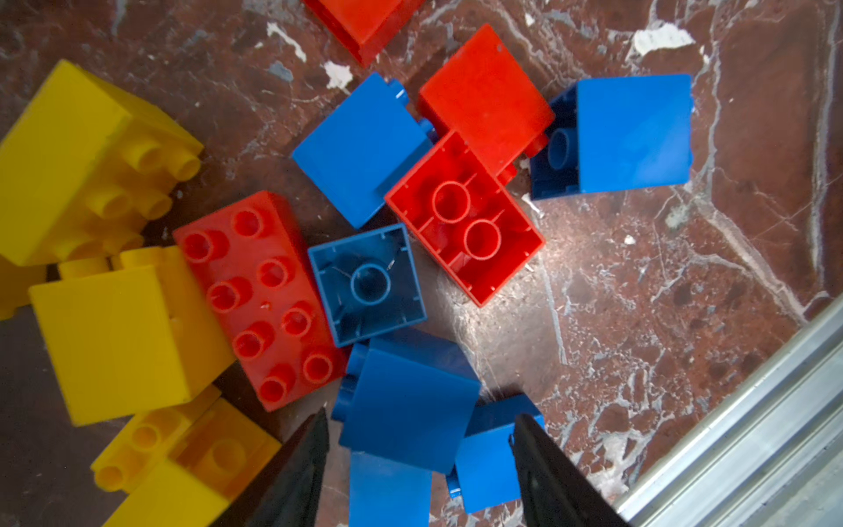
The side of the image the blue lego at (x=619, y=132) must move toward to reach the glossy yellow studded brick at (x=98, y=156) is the left.
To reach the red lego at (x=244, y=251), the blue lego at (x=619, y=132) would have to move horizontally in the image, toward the left.
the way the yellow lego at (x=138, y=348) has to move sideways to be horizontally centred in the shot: right.
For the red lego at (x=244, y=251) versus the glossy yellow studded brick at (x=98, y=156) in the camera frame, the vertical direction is down.
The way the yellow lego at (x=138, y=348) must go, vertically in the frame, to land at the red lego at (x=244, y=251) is up.
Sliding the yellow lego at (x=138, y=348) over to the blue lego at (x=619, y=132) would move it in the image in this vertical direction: up.
